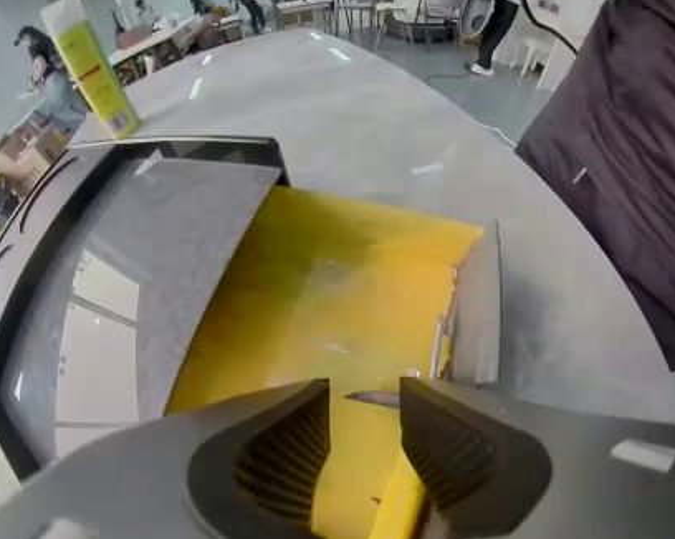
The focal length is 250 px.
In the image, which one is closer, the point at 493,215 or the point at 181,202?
the point at 181,202

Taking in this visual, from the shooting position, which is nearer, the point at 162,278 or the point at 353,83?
the point at 162,278

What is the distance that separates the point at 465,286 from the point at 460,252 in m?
0.023

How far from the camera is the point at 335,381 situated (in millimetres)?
135

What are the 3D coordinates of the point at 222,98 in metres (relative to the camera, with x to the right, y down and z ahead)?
(-0.183, -0.261, 0.321)

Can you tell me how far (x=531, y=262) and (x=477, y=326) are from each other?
0.103 m

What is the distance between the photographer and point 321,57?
37.4 cm

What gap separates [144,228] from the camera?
119 mm

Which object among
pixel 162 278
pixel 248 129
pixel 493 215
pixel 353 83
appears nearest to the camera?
pixel 162 278

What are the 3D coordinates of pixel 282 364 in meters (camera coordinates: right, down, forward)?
(-0.033, 0.056, 0.141)

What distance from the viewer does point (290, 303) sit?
15.7cm

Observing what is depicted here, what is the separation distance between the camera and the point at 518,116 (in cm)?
141.9

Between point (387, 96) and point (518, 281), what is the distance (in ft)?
0.908

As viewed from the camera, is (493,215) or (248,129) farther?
(248,129)

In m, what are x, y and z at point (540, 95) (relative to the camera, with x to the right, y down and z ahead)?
(1.936, -1.692, 1.621)

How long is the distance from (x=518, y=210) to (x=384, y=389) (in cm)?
18.3

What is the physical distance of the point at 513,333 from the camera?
13.7cm

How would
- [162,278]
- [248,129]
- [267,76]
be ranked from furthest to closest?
[267,76]
[248,129]
[162,278]

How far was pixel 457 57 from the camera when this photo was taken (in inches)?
79.05

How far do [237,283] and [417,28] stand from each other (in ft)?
11.236

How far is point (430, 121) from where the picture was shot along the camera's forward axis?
0.805 feet

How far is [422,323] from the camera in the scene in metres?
0.144

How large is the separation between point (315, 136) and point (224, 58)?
465 mm
